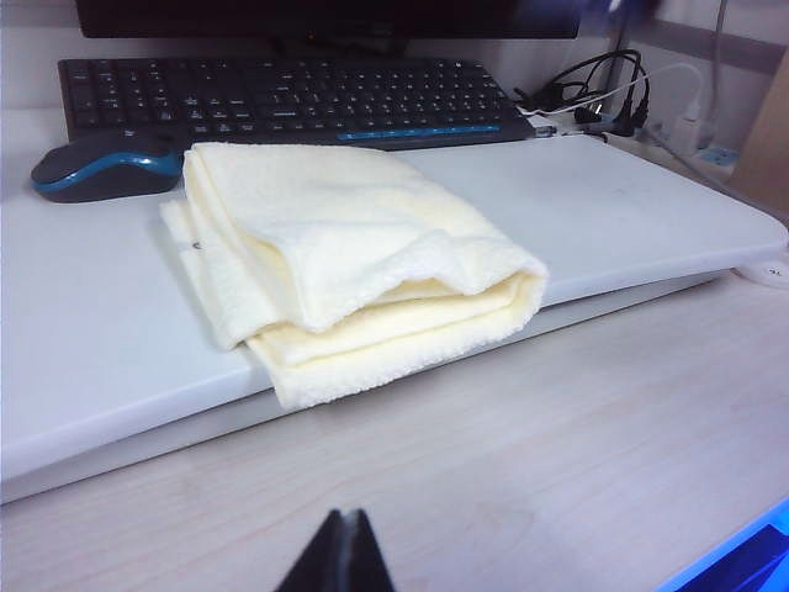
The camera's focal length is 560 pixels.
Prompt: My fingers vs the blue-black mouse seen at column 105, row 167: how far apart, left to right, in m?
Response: Roughly 0.19m left for the blue-black mouse seen at column 105, row 167.

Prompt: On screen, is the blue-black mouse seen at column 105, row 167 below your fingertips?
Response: No.

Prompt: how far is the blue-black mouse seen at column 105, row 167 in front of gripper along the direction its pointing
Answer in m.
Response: It's 0.30m.

